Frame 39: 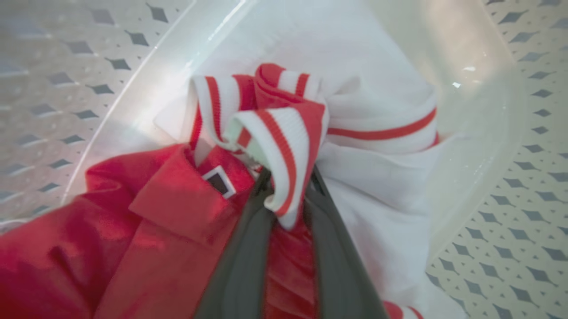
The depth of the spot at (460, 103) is 5.4 inches.
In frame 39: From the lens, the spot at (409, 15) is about 4.8 inches away.
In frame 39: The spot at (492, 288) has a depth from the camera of 4.6 inches.
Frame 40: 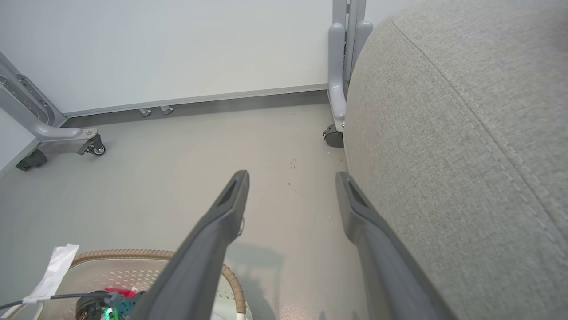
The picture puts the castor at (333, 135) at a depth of 22.1 inches.
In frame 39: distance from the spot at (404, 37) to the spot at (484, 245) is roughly 5.4 inches
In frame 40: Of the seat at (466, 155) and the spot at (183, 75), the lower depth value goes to the seat at (466, 155).
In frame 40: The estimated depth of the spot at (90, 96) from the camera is 27.7 inches.
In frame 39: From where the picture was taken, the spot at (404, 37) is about 4.9 inches away.
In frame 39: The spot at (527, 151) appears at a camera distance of 5.2 inches.
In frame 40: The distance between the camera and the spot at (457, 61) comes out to 6.7 inches.
